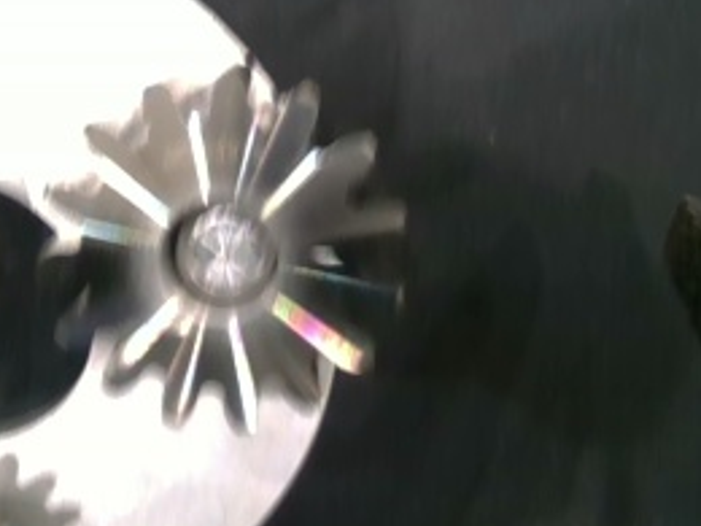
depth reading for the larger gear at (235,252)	11.3 cm.
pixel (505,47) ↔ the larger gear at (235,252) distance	6.7 cm.
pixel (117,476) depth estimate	15.8 cm.
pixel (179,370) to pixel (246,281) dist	1.5 cm.
